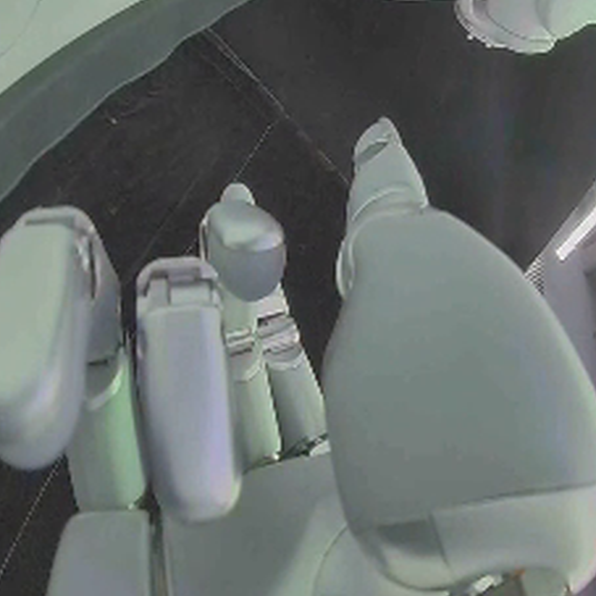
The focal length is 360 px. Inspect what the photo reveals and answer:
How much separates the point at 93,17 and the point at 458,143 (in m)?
1.118

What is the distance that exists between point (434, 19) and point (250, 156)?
0.647m

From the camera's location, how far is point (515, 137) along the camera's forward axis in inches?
38.23

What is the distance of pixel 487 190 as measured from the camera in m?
1.108

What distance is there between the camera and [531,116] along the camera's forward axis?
91.5 centimetres

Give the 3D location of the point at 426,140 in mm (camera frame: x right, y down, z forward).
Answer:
(422, -414, 1067)

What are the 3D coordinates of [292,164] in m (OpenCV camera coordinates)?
(-0.021, -0.355, 1.144)

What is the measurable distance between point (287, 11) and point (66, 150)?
0.710 metres

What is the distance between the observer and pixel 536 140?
95.2 centimetres

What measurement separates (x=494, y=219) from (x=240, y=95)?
0.974 metres

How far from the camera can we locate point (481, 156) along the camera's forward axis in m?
1.043

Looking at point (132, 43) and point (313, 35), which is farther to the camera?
point (313, 35)

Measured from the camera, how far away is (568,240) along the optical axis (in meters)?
1.986

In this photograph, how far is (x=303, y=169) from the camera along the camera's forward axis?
116.5 cm

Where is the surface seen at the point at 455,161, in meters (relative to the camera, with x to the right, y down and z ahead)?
(0.532, -0.366, 1.082)

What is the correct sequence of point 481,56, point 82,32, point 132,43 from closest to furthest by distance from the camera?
point 82,32
point 132,43
point 481,56

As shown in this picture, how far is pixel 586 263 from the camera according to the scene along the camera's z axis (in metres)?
2.258

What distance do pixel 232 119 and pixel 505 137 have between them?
2.928ft

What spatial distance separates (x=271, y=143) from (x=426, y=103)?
513 millimetres

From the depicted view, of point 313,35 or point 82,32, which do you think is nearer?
point 82,32

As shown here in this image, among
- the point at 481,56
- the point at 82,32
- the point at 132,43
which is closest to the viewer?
the point at 82,32

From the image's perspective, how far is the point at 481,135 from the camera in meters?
1.003
